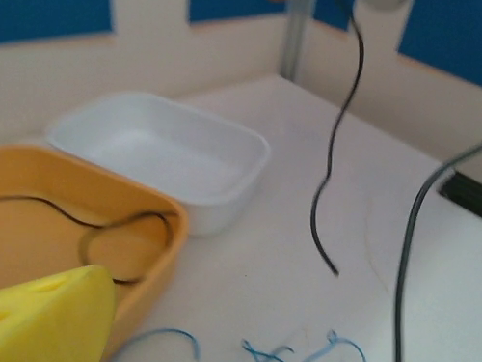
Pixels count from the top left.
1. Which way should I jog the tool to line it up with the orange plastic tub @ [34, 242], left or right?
Hmm, left.
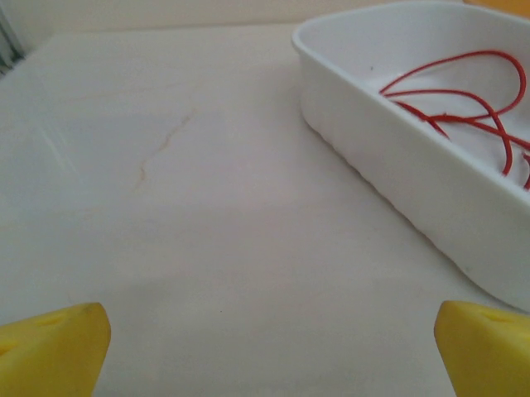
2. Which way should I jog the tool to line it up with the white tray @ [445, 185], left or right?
Hmm, right.
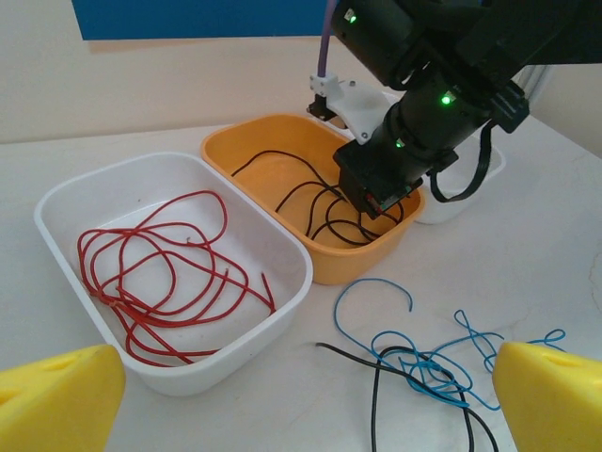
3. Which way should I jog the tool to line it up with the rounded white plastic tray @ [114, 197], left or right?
Hmm, left.
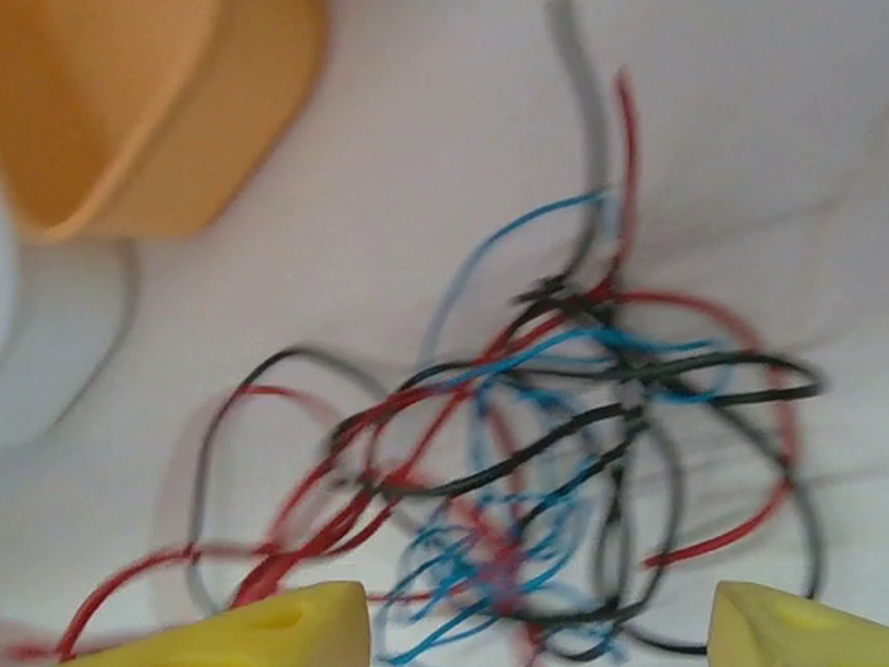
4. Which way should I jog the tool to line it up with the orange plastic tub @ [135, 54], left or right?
Hmm, left.
